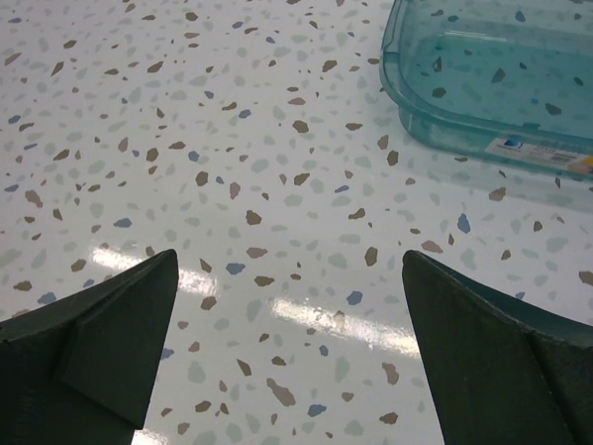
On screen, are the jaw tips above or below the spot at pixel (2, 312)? above
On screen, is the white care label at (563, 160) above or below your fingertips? above
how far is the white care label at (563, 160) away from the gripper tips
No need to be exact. about 35 cm
